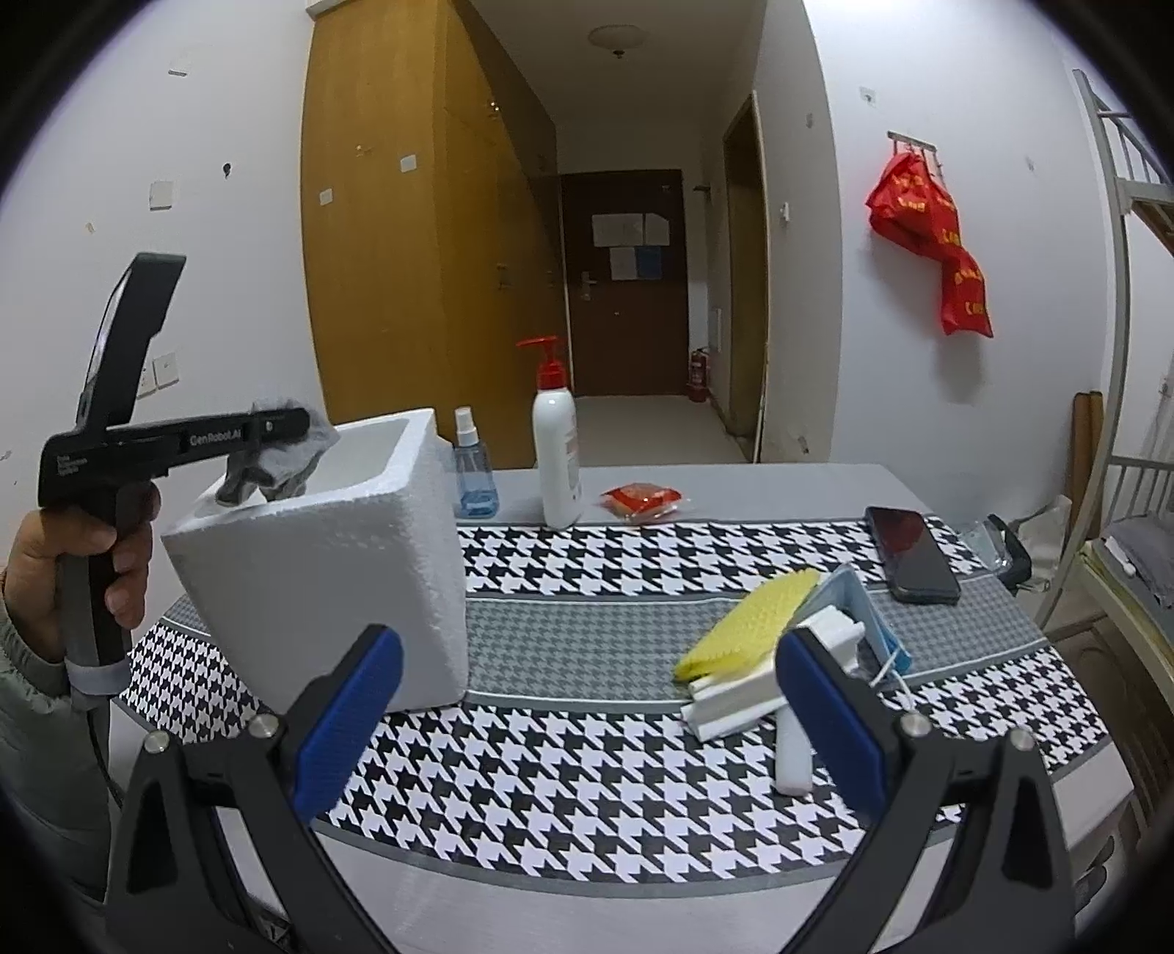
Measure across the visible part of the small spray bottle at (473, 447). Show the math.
Actual size: about 13.0 cm
Opposite edges: (469, 408), (480, 517)
Size in the image = sqrt((480 - 469)^2 + (517 - 408)^2) = 110 px
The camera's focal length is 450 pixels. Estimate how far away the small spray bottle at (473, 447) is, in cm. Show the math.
Distance = focal length * actual size / size in the image = 450 * 13.0 / 110 = 53.2 cm
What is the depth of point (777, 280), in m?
1.70
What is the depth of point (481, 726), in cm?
26.4
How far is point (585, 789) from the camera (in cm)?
22.0
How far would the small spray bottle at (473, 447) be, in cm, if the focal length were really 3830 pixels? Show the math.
Distance = focal length * actual size / size in the image = 3830 * 13.0 / 110 = 452.6 cm
